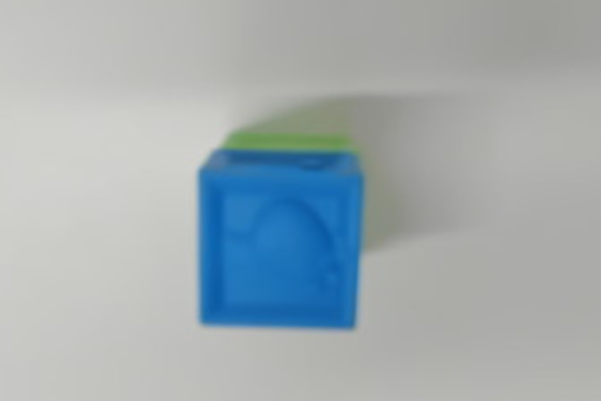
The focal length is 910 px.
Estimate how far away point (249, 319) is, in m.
0.31
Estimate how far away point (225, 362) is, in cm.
42.5
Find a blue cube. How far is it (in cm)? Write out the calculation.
Position in the image: (281, 214)
Edge pixels: (200, 238), (360, 238)
Span in pixels = 360 - 200 = 160 px
Real span ≈ 5.3 cm
Depth = focal length × real span / span in pixels = 910 × 5.3 / 160 = 30.1 cm
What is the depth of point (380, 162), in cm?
39.6
